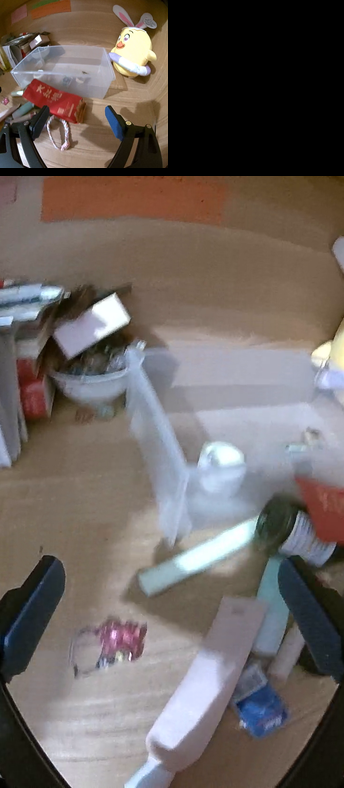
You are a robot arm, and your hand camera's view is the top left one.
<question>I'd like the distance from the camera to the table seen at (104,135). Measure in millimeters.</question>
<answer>About 133mm.</answer>
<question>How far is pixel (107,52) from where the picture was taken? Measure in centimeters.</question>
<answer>About 34.2cm.</answer>
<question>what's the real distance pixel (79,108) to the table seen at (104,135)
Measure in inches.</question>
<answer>About 3.1in.</answer>
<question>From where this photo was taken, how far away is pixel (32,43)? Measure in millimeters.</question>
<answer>About 269mm.</answer>
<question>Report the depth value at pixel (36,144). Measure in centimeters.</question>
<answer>About 10.6cm.</answer>
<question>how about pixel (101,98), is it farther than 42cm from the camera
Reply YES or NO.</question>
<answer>NO.</answer>
